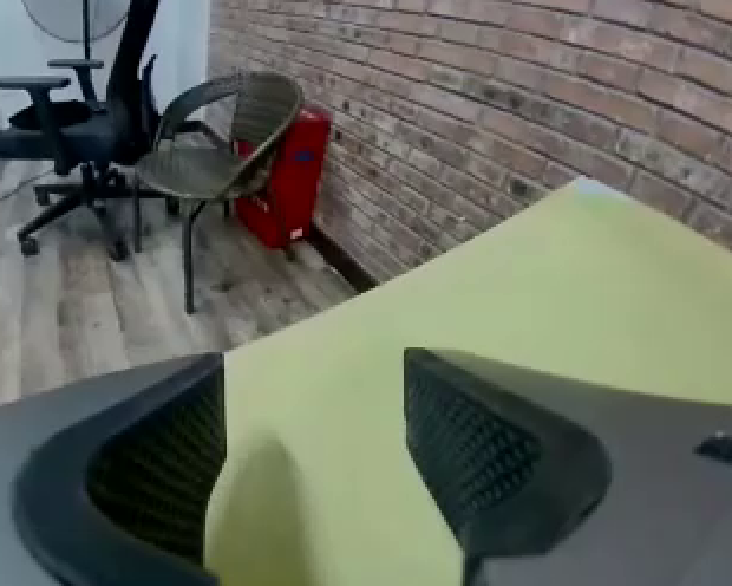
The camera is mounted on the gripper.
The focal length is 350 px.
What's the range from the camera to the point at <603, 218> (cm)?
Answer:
roughly 38.8 cm
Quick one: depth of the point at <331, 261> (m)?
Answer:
roughly 1.480 m
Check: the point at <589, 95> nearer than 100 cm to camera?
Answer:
yes
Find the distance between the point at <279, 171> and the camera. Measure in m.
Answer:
roughly 1.224 m
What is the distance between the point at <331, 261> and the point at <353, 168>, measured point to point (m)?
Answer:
roughly 0.422 m
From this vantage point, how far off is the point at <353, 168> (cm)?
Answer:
roughly 120.5 cm
